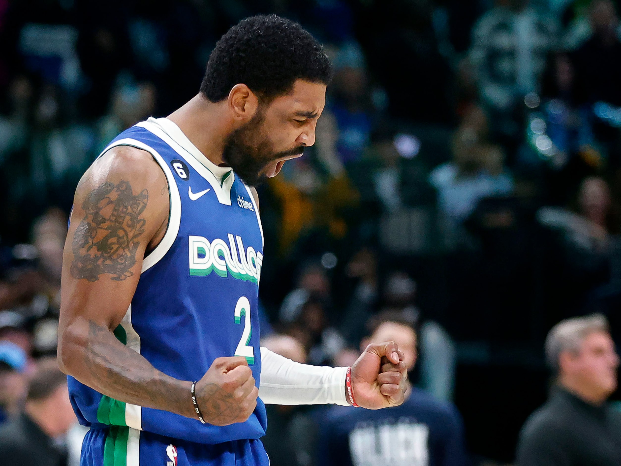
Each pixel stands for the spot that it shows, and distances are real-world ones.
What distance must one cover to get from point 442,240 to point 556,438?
6.51 meters

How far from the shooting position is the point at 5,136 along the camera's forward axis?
1972cm

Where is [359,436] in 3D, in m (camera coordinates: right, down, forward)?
(0.32, 1.30, 10.77)

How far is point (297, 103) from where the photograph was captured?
5.29 m

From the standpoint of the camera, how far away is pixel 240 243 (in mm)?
5359

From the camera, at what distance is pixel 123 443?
4.97 metres

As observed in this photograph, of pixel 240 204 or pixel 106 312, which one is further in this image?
pixel 240 204

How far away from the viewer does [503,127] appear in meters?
19.1

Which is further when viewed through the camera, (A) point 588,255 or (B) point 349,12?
(B) point 349,12

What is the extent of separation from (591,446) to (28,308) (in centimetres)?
628

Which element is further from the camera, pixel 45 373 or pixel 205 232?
pixel 45 373

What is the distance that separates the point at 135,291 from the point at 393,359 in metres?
1.02

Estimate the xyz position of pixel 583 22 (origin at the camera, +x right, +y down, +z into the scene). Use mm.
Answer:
(3447, -2663, 21202)

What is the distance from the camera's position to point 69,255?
15.2 feet

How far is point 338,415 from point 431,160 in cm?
957

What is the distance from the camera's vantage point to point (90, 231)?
181 inches

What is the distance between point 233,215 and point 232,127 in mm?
287

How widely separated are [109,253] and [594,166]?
495 inches

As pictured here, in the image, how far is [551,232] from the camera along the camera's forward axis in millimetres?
15210

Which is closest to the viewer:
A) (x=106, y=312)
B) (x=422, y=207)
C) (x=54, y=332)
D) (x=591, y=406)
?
(x=106, y=312)

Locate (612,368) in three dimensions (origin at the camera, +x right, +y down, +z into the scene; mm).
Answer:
(2042, 917, 11351)

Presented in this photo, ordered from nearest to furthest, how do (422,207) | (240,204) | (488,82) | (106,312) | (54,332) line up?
(106,312) < (240,204) < (54,332) < (422,207) < (488,82)

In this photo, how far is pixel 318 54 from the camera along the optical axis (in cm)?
535
